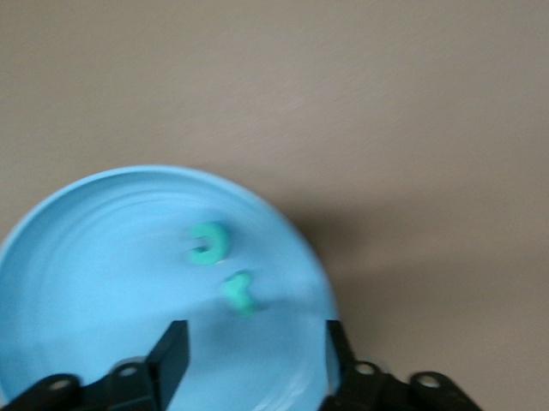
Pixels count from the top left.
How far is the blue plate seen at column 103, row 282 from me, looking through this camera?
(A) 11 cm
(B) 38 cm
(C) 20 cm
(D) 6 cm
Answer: (C) 20 cm
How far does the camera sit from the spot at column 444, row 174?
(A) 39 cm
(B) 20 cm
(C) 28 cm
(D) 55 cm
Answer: (B) 20 cm
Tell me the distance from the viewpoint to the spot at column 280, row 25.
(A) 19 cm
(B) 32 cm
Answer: (A) 19 cm
